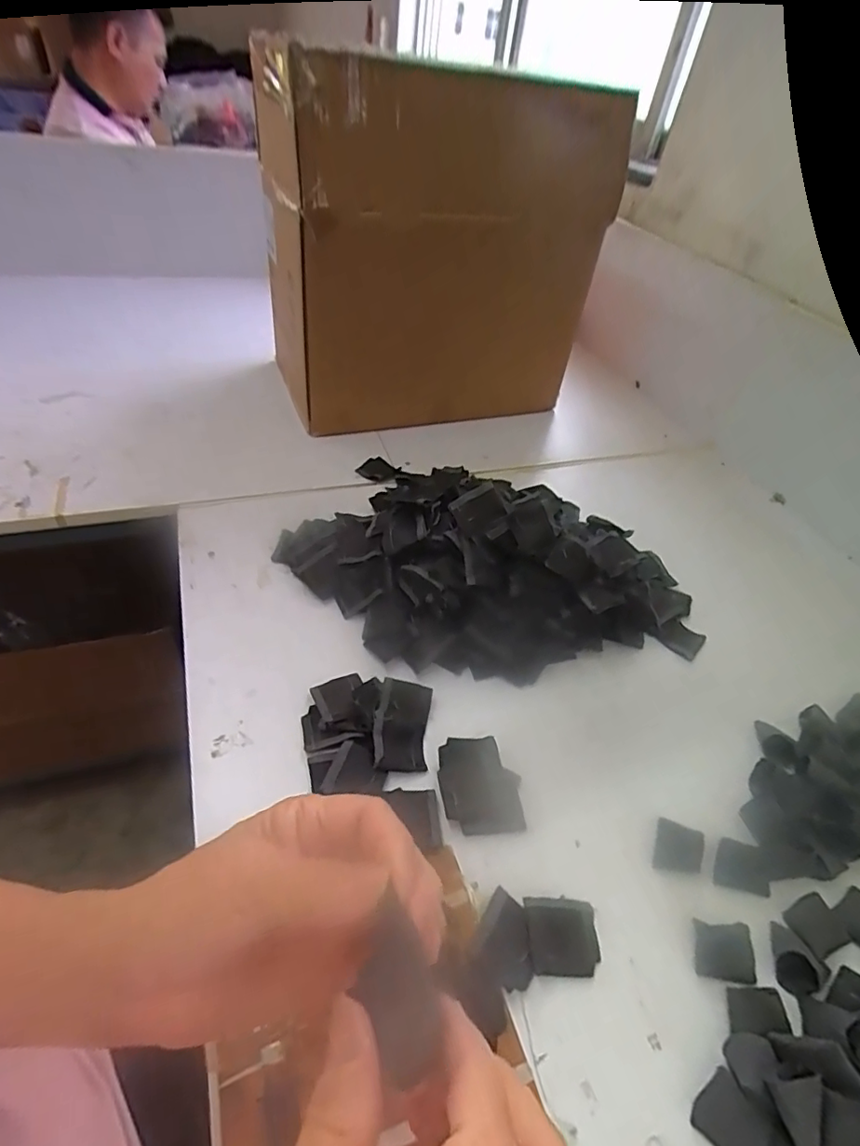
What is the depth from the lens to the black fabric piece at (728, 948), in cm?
39.9
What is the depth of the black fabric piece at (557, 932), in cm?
39.6
